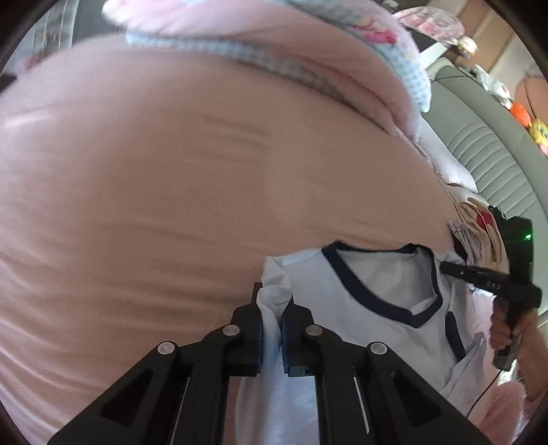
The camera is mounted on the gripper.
the spot at <168, 75> depth: 8.2in
the spot at <117, 319> camera depth: 3.0in
range the spot at <168, 75> to the spot at <325, 305>: 13.3in
the spot at <129, 220> depth value: 4.1in
the spot at <196, 312> camera range: 3.8in
3D distance between the spot at <117, 319> and the spot at <249, 369>: 2.8in
